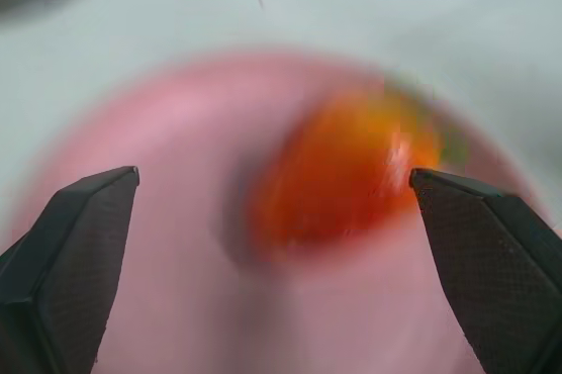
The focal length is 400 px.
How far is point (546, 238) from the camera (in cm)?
6.5
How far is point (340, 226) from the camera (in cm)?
14.9
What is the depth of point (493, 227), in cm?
7.0
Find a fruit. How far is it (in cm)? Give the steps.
Pixel: (336, 181)
Edges: (311, 116), (367, 229)
Size in the image = √((367 - 311)² + (229 - 116)²) = 126 px
Actual size ≈ 4.7 cm
Depth = focal length × actual size / size in the image = 400 × 4.7 / 126 = 14.9 cm
